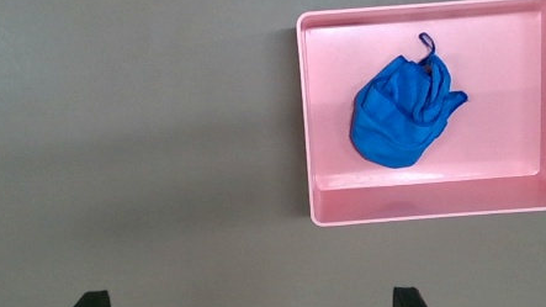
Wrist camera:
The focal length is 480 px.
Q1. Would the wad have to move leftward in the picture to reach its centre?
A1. yes

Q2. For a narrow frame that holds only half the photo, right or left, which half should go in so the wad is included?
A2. right

